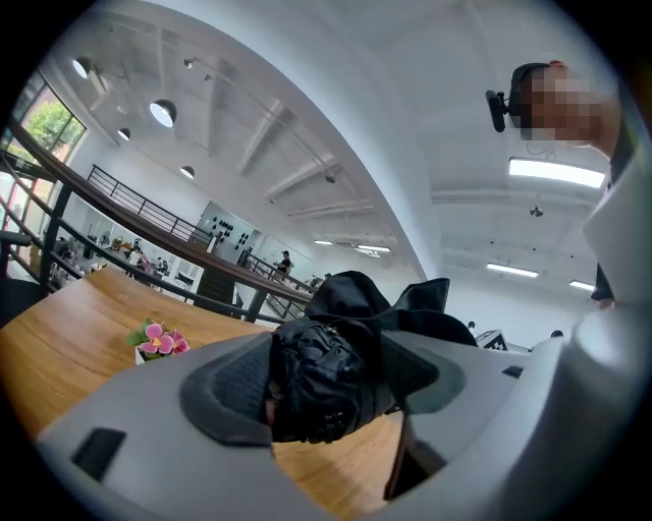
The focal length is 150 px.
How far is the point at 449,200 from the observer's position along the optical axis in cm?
230.6

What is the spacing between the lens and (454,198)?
223.6cm

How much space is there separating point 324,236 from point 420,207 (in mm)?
4346

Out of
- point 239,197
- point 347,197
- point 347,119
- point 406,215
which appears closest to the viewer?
point 347,119

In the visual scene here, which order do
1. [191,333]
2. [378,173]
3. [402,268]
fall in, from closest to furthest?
[191,333]
[378,173]
[402,268]

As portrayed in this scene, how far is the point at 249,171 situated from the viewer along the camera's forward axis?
482.4 cm

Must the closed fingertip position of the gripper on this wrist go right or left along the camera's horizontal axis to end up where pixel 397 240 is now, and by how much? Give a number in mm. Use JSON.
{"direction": "right", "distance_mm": 1024}

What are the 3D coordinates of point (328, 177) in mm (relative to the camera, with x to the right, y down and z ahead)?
(42, -1482, 2575)

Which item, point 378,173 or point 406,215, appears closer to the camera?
point 378,173

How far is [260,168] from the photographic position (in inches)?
177.09

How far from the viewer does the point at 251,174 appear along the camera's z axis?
4.981 m

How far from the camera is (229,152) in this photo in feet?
12.838

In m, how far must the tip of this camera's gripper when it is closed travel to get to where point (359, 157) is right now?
1.382

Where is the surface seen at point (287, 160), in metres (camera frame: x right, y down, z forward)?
(-1.061, -2.750, 3.748)

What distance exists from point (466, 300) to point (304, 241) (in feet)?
19.574

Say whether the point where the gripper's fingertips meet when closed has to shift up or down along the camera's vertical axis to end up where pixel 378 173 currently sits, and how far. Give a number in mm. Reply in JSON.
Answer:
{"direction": "up", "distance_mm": 888}

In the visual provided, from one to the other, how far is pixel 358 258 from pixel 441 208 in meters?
3.470

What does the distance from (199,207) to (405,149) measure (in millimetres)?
6836

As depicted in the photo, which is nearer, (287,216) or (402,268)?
(402,268)

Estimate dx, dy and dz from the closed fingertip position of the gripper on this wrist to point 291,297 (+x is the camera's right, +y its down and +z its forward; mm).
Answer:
(-234, 200, 873)

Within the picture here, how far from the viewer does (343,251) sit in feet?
19.573

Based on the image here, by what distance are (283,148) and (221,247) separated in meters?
5.118

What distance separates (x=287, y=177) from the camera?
4503mm

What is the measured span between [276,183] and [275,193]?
40.1 cm

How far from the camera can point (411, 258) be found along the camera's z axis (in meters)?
2.427

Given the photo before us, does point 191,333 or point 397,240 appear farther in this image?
point 397,240

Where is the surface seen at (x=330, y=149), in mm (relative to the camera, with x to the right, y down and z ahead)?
(37, -933, 1131)
